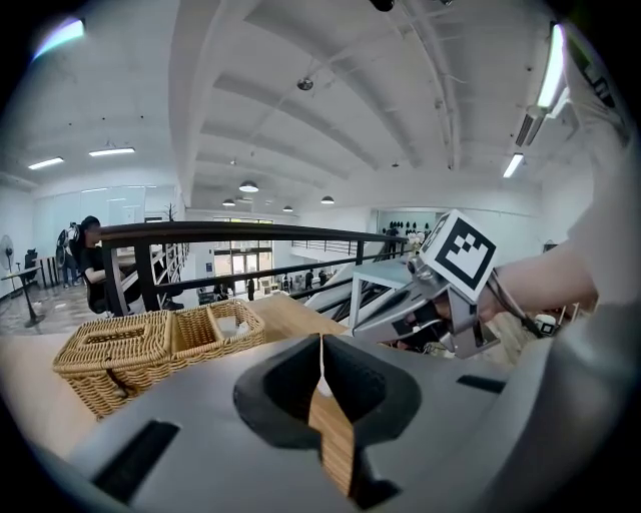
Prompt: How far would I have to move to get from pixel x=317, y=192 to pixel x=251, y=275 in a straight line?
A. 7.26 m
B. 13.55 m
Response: A

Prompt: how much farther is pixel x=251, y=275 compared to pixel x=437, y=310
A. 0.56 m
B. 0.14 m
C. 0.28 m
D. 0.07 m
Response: A

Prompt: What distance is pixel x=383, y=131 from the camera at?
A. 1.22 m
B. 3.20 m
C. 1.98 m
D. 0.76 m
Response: B

